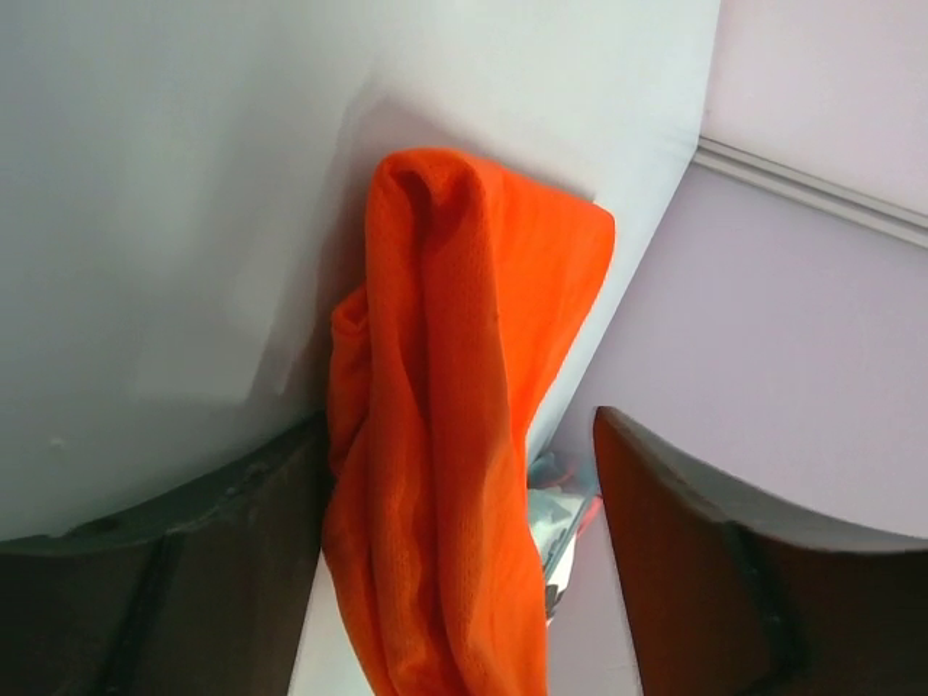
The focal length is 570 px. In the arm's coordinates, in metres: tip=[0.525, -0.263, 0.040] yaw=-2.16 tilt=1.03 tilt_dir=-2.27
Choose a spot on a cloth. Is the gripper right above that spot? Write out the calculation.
Cloth: at (487, 261)
Spot straight below the gripper: (372, 362)
Offset right in the image: about 0.010 m
Offset up in the image: about 0.049 m
Image right, in the arm's axes = (cos(yaw), sin(yaw)) = (cos(-2.16), sin(-2.16)) = (-0.556, -0.831)
Image up, in the arm's axes = (-sin(yaw), cos(yaw)) = (0.831, -0.556)
Move = offset right * image right + offset up * image up = 0.010 * (-0.556, -0.831) + 0.049 * (0.831, -0.556) = (0.035, -0.036) m
Goal = tip + move = (0.525, -0.263) + (0.035, -0.036) = (0.560, -0.299) m
Distance to move = sqrt(0.035^2 + (-0.036)^2) = 0.050 m
Lined up (within 0.02 m)? 0.050 >= 0.02, so no
